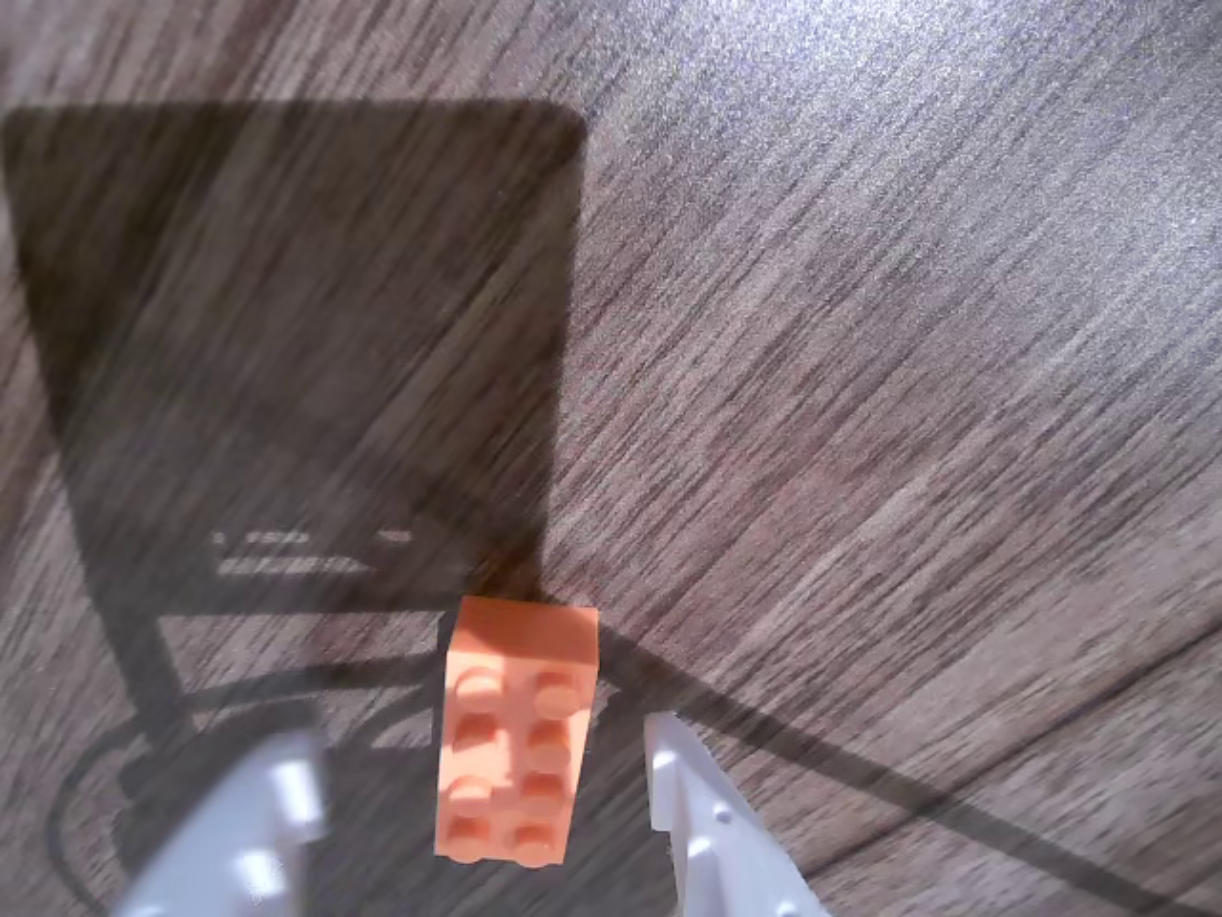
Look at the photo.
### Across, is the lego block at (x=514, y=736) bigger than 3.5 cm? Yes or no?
No

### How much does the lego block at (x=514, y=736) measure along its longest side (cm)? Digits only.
3.5

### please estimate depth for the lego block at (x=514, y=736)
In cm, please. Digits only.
8.4

